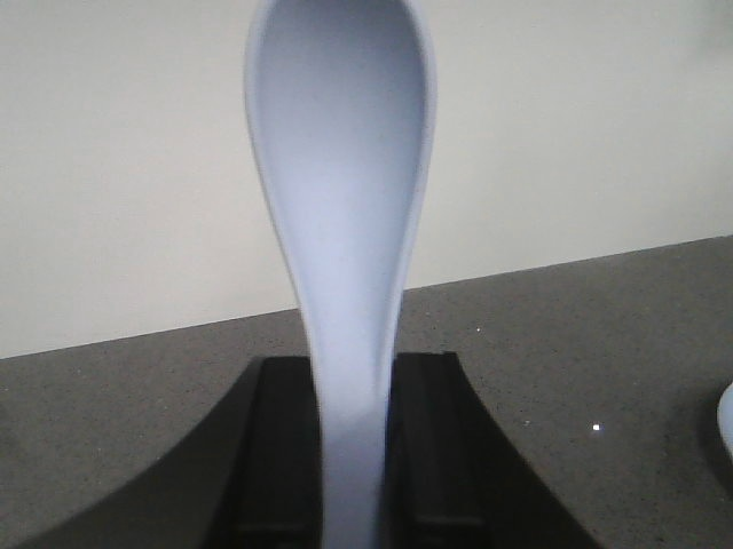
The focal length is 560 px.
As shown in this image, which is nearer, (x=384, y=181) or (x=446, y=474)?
(x=446, y=474)

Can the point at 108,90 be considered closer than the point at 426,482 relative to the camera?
No

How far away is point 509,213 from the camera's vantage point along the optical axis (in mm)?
734

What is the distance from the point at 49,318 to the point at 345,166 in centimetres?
66.7

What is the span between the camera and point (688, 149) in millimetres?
748

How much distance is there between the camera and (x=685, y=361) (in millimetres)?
572

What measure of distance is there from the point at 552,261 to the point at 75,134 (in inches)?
23.95

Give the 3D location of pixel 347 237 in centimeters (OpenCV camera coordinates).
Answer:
(-0.1, -0.3, 10.9)

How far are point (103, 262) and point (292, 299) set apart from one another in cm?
22.6

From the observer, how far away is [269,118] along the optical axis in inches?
4.23

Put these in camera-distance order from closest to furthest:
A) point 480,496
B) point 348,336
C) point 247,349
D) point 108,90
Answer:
point 480,496 → point 348,336 → point 108,90 → point 247,349

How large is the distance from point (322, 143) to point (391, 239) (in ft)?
0.077

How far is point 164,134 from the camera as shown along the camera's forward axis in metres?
0.611

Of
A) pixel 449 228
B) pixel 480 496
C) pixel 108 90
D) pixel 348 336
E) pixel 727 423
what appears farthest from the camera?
pixel 449 228

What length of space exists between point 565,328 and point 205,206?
0.432 metres

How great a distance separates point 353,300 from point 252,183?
1.828 ft

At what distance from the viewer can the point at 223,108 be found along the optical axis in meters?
0.612

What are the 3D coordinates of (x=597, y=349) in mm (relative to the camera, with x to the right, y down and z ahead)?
(259, 103, 603)

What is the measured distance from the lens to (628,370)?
566 millimetres

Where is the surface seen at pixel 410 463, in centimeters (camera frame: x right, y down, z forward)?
(0.8, 3.0, 7.9)

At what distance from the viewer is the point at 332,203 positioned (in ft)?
0.359

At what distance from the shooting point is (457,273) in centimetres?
75.7

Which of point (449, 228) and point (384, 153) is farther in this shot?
point (449, 228)
